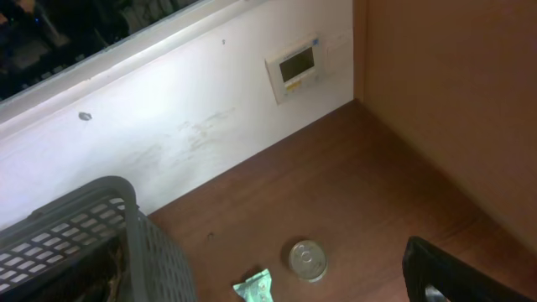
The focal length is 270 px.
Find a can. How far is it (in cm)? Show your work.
Pixel: (308, 264)
Endpoints: (294, 246), (323, 275)
Apparent size = √((323 - 294)² + (275 - 246)²) = 41 px
Physical size ≈ 7.6 cm
Depth = focal length · physical size / apparent size = 270 · 7.6 / 41 = 50.0 cm
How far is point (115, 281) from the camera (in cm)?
8.8
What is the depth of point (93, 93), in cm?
44.5
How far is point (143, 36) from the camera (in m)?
0.438
